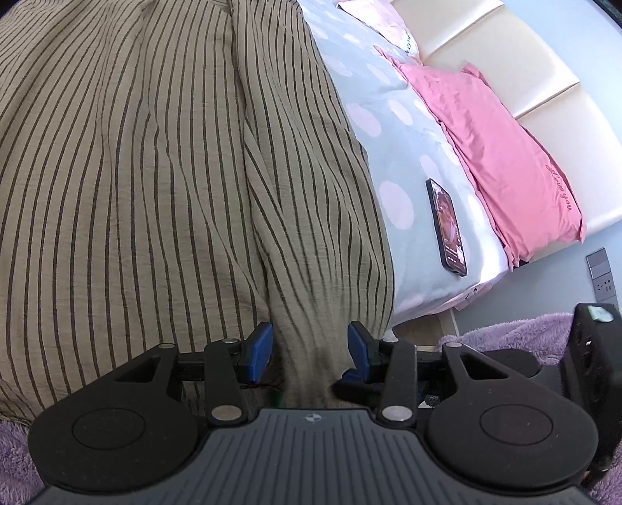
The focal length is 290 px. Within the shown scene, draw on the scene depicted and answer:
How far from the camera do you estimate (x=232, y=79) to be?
248 millimetres

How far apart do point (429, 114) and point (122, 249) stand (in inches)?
29.67

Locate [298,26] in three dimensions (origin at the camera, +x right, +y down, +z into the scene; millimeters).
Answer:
(-21, -388, 364)

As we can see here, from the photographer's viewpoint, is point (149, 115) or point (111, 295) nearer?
point (111, 295)

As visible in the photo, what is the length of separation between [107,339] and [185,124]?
0.17m

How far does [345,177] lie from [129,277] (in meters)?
0.22

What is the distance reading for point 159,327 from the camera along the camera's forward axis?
0.504ft

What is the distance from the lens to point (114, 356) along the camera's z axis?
13.2 cm

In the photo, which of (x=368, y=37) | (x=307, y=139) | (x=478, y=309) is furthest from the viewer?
(x=478, y=309)

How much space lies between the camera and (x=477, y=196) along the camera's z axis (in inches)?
24.07

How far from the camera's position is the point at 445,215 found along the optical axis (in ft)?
1.37

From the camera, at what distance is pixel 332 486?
0.133ft

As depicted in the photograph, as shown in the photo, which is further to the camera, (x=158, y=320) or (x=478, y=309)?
(x=478, y=309)

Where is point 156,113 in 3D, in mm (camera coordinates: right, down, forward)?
(-125, -120, 188)

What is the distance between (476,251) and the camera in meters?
0.48

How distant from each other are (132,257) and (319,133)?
22.4 centimetres

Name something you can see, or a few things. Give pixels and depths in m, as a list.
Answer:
- pink pillow (494, 155): 0.612 m
- cream headboard (505, 51): 0.678 m
- shirt (156, 175): 0.172 m
- phone (447, 227): 0.407 m
- bedsheet (393, 128): 0.449 m

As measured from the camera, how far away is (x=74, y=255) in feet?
0.42
